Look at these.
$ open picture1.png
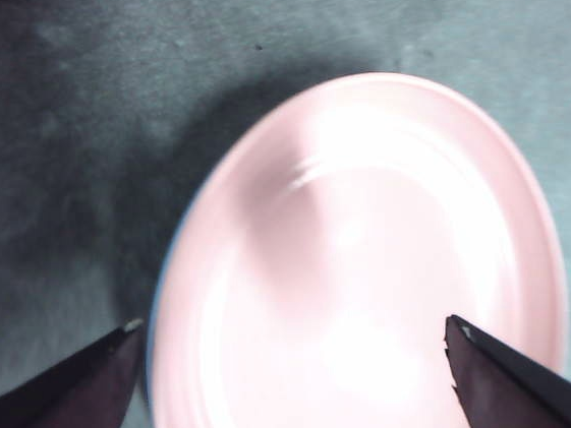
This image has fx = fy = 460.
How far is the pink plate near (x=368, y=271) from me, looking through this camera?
0.201 m
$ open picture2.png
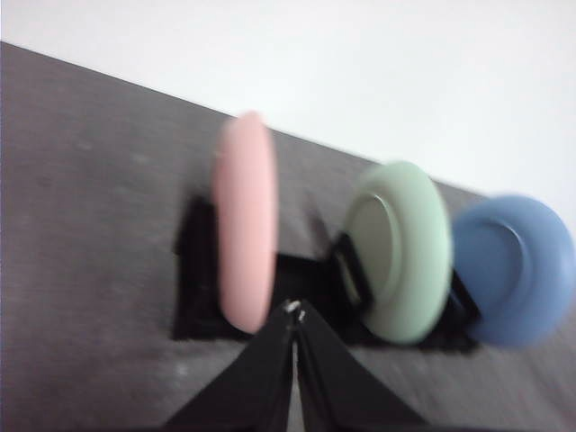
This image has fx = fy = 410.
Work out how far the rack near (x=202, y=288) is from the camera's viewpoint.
0.337 m
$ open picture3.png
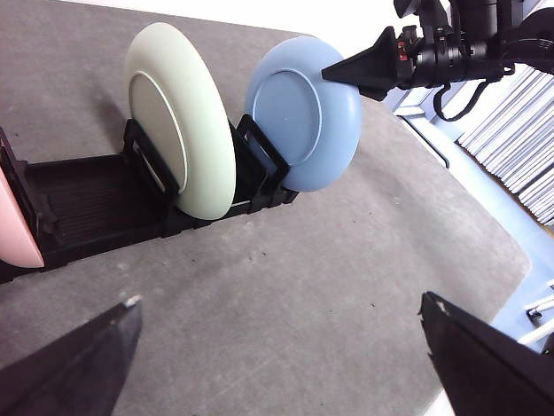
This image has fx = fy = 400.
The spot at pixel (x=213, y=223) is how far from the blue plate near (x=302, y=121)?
0.168 m
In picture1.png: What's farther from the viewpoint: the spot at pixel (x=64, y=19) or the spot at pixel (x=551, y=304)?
The spot at pixel (x=551, y=304)
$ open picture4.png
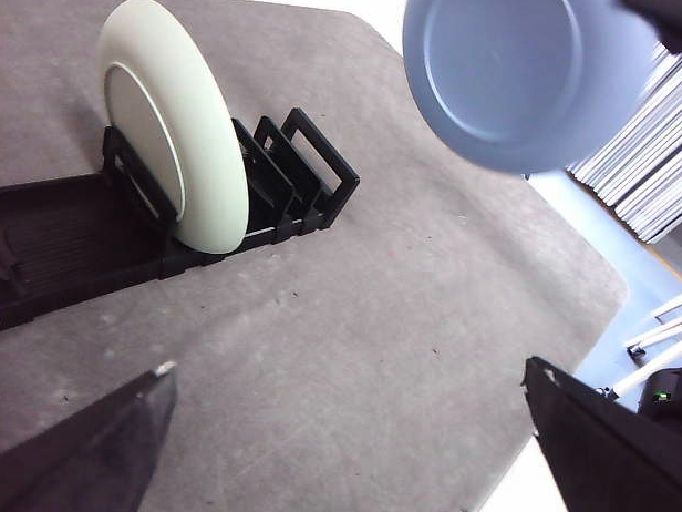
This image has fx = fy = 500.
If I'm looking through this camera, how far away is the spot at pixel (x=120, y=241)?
0.444 m
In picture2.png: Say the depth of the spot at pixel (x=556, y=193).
1.112 m
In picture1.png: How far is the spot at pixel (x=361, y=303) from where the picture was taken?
0.199 m
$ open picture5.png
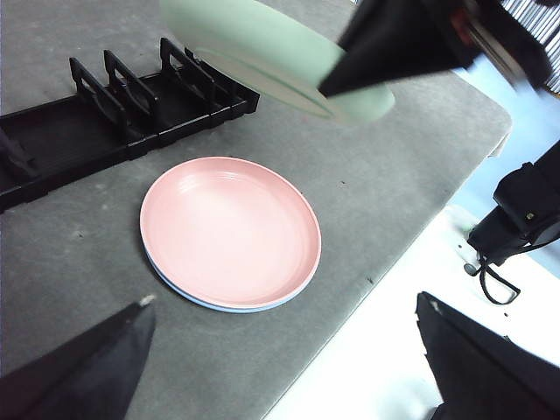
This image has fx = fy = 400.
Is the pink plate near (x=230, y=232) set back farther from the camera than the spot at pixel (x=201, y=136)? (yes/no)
No
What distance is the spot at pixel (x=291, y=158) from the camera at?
0.587 m
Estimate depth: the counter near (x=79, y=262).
0.399 m
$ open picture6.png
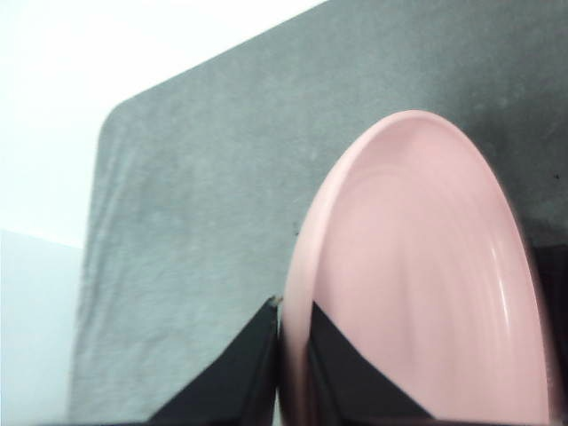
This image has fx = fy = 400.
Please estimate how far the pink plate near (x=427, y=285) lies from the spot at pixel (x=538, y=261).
0.140 m
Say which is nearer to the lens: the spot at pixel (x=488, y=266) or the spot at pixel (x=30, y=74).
The spot at pixel (x=488, y=266)
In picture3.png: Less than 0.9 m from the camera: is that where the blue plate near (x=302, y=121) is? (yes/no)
Yes
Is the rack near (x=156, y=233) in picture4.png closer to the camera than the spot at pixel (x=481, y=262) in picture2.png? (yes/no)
Yes
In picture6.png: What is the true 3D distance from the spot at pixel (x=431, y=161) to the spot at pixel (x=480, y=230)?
0.056 m
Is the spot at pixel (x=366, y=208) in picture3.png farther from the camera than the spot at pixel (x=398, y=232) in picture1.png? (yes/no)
Yes
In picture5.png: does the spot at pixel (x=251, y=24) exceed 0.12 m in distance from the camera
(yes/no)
Yes
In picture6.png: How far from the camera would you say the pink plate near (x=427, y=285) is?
0.202 m
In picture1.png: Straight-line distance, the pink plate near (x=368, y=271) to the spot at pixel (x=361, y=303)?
0.014 m
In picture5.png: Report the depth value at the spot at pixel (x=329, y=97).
0.237 m
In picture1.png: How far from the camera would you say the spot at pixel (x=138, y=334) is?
0.121 m
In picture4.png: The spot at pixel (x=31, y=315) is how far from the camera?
0.367 m
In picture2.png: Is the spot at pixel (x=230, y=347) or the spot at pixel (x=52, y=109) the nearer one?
The spot at pixel (x=230, y=347)
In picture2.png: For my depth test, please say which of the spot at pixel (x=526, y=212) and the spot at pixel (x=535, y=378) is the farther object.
The spot at pixel (x=535, y=378)
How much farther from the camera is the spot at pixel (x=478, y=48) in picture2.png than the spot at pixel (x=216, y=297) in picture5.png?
0.347 m
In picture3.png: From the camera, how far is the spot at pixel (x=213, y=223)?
0.505 m
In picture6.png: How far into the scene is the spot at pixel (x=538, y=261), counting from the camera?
0.290 m
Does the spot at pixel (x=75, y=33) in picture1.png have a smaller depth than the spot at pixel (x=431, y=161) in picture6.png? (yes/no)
Yes
